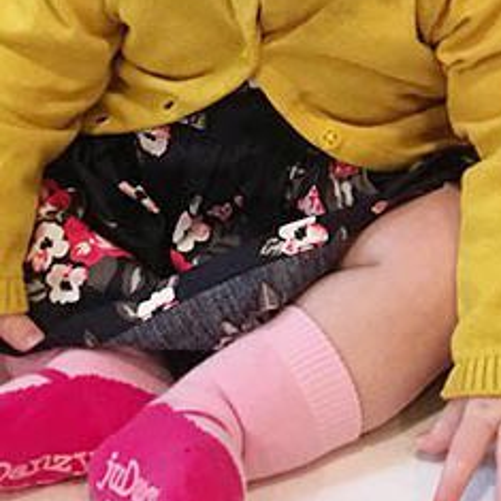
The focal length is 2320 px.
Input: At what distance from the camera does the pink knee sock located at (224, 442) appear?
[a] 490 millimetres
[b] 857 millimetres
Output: b
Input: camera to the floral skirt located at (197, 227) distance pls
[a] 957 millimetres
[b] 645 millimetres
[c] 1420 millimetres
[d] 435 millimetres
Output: a
